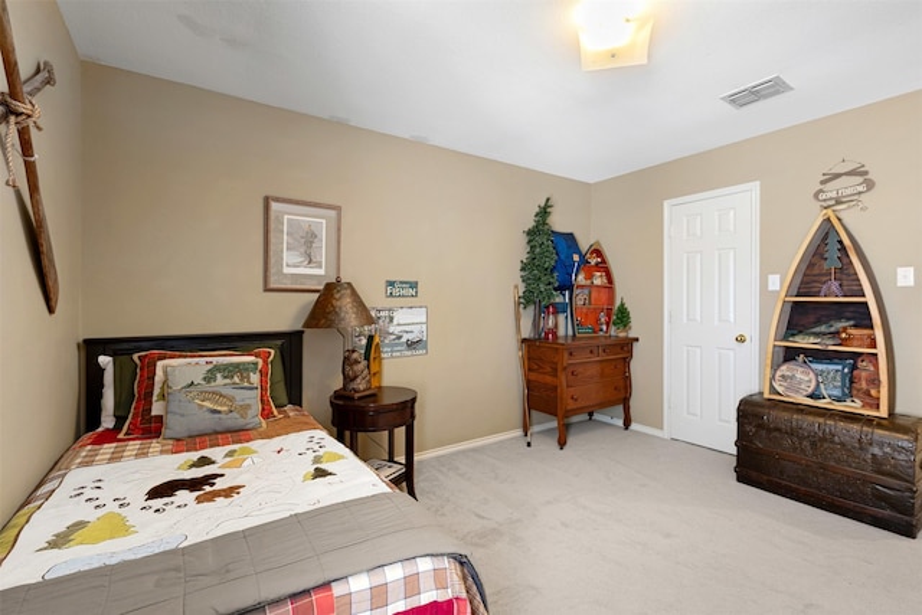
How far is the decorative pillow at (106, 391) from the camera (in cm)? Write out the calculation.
Opposite edges: (105, 355), (107, 428)
Real size ≈ 36.7 cm
Size in pixels = √((107 - 105)² + (428 - 355)²) = 73 px
Focal length ≈ 430 px
Depth = focal length · real size / size in pixels = 430 · 36.7 / 73 = 216.2 cm
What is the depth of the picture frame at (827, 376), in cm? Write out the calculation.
Opposite edges: (806, 361), (854, 361)
Real size ≈ 30.5 cm
Size in pixels = 854 - 806 = 48 px
Depth = focal length · real size / size in pixels = 430 · 30.5 / 48 = 273.2 cm
